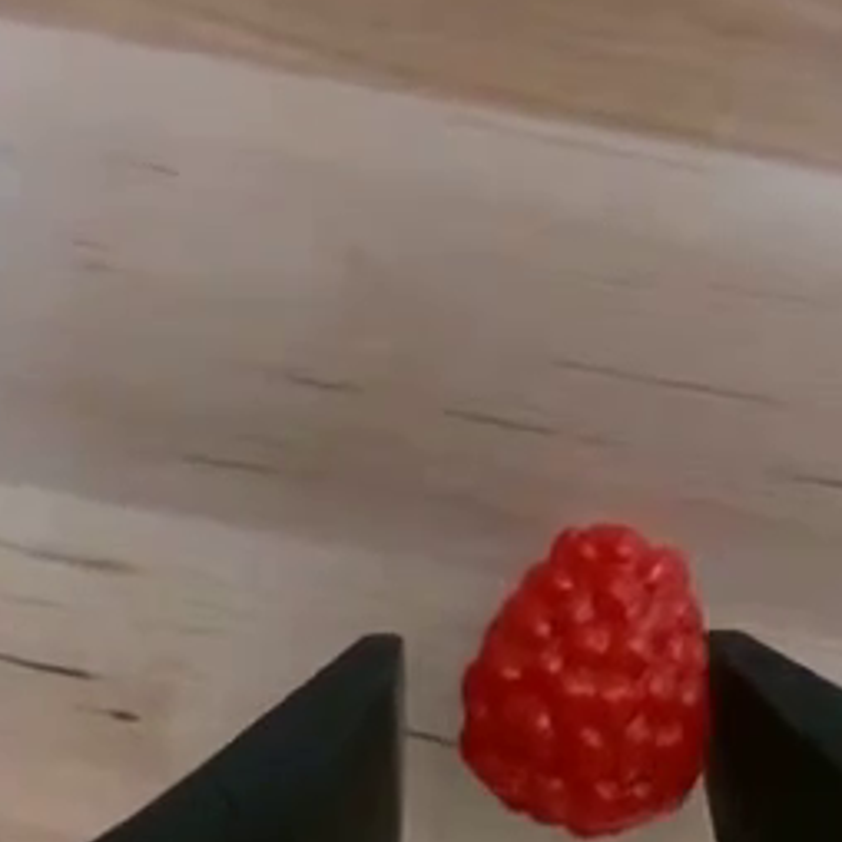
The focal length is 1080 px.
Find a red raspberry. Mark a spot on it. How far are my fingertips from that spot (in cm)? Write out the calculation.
Where the fingertips would meet: at (569, 676), depth ≈ 10.9 cm
Red raspberry: at (588, 674), depth ≈ 9.4 cm
Ahead = object depth - fingertip depth = 9.4 - 10.9 = -1.5 cm
Right of the fingertips ≈ 0.0 cm
Down from the fingertips ≈ -0.3 cm
Total distance = √(ahead² + right² + down²) = √((-1.5)² + 0.0² + (-0.3)²) = 1.5 cm
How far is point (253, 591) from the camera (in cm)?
11.4
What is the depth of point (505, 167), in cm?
9.9
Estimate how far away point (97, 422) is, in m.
0.109
